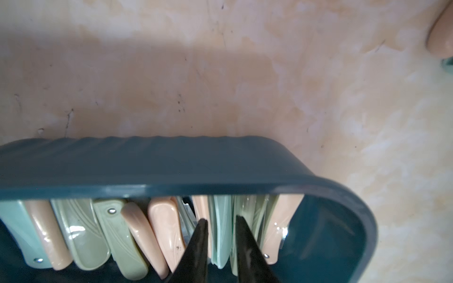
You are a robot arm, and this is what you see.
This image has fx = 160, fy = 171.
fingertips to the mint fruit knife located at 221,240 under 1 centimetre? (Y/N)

N

